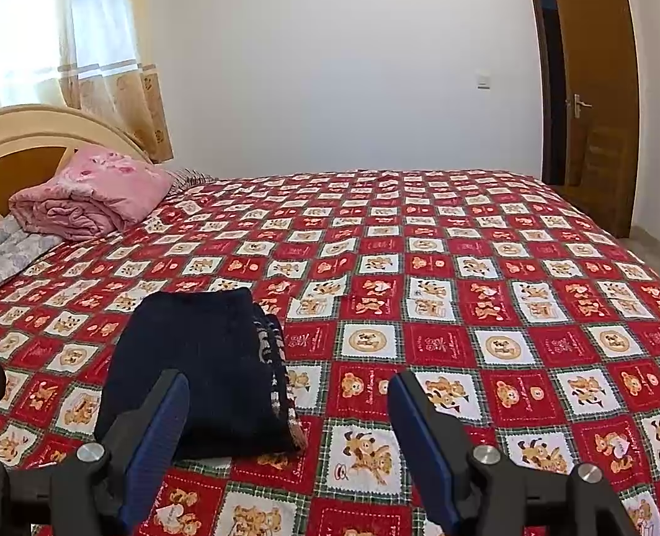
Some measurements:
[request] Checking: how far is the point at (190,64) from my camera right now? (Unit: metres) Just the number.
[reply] 2.01
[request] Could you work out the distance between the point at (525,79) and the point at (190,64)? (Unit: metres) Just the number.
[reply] 2.17
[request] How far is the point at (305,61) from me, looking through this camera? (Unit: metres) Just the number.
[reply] 2.05
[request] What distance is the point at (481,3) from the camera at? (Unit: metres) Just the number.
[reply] 1.87
